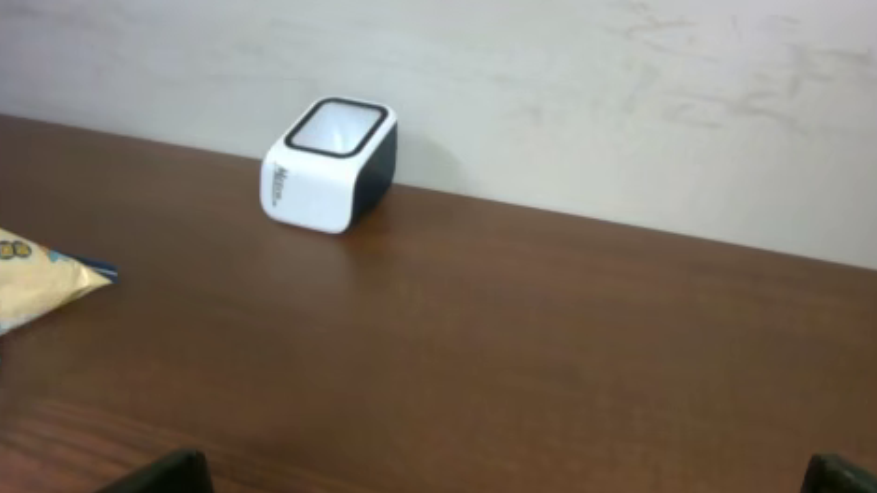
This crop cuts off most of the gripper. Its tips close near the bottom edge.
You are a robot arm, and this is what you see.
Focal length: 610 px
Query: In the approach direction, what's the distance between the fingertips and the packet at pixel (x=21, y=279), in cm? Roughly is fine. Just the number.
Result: 26
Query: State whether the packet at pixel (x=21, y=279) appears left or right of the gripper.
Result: left
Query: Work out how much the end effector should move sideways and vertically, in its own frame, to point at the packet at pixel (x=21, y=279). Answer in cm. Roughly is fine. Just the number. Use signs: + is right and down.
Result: (-30, 9)
